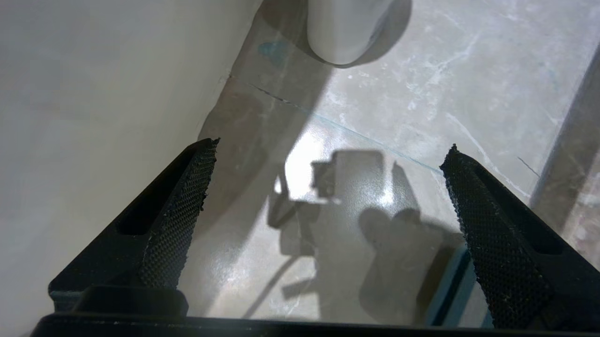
Where along the depth axis is point <380, 119>, counting from the camera? Answer: roughly 291 millimeters
Measure point <380, 119> to point <112, 251>, straight line. Answer: roughly 260 millimeters
Out of point <112, 251> and point <493, 117>, which is closer in? Answer: point <112, 251>
Roughly how far is point <290, 154> from point <493, 117> in the actual scene? Answer: roughly 198 millimeters
Please report the distance between the lens and point <300, 301>. Answer: roughly 284 millimeters
Find the depth of point <472, 114>. Answer: roughly 293 millimeters
Please determine how far apart point <300, 301> and point <446, 87> are. Answer: roughly 247 millimeters
Is point <446, 87> less than 190 millimeters out from the lens? Reply YES or NO. Answer: NO
